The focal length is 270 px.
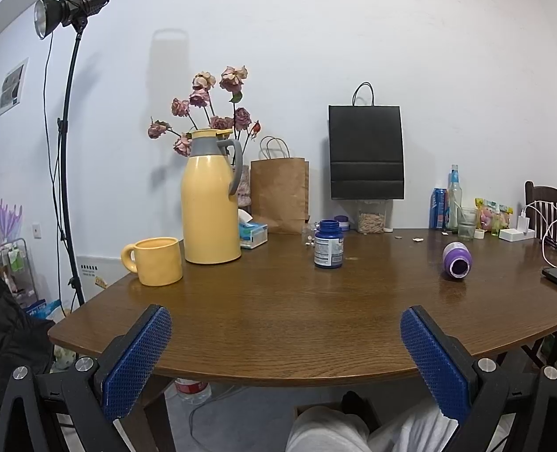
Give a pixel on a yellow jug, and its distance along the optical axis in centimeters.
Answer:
[209,199], 57.2 centimeters

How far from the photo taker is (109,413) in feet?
0.173

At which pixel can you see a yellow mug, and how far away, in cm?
[154,262], 46.2 cm

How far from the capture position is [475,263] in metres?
0.540

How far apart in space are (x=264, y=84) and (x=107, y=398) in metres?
1.048

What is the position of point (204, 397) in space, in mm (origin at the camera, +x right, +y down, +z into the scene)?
(-326, 741, 975)

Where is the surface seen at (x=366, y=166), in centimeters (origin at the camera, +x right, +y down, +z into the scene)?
(28.7, -19.7, 84.4)

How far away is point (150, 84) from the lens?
0.946 metres

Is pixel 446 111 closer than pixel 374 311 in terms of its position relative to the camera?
No

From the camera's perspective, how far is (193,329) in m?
0.333

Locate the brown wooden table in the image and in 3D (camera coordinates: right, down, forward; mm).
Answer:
(269,291), at (-16, 113, 459)

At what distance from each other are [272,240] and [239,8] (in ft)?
3.182

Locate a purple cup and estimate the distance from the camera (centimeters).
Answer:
(456, 260), 44.3 centimeters

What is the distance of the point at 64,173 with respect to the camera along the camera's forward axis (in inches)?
27.90

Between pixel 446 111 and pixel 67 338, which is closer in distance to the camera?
pixel 67 338

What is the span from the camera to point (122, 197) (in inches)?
40.76

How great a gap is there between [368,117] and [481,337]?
75.3 centimetres

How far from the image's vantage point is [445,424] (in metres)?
0.270

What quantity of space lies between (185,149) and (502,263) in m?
1.003

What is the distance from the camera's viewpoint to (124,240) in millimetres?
1068
